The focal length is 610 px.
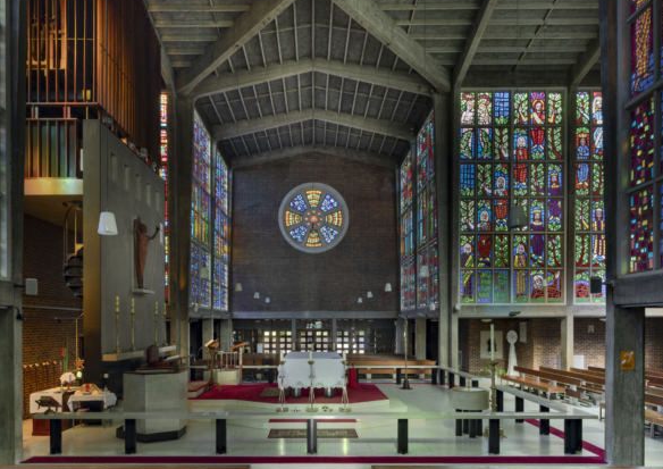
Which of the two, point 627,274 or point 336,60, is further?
point 336,60

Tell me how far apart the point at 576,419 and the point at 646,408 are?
171 inches

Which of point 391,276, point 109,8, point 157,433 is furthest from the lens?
point 391,276

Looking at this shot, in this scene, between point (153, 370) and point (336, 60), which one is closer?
point (153, 370)

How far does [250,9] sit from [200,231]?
823cm

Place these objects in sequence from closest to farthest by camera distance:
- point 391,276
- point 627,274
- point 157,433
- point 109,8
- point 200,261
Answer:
point 627,274 < point 157,433 < point 109,8 < point 200,261 < point 391,276

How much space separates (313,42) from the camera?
56.5 feet

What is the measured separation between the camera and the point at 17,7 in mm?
7860

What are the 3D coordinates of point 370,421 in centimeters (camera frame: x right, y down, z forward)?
(66, 316, 1035)

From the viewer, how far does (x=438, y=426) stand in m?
10.9

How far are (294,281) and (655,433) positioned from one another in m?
17.3

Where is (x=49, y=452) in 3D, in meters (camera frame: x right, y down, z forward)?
(-3.92, 3.03, 8.38)

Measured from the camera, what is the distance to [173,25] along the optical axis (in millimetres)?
15717

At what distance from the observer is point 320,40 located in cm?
1727

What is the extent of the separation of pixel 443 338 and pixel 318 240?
10.4 meters

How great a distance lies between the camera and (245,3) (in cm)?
1506

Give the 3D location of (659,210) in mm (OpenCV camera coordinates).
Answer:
(3625, -264, 6890)

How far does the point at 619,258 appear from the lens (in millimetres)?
7744

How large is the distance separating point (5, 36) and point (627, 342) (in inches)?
348

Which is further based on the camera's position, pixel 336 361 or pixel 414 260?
pixel 414 260

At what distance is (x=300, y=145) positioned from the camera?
2682cm

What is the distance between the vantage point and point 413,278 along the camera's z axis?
23.3m

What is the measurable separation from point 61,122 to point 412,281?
15647mm
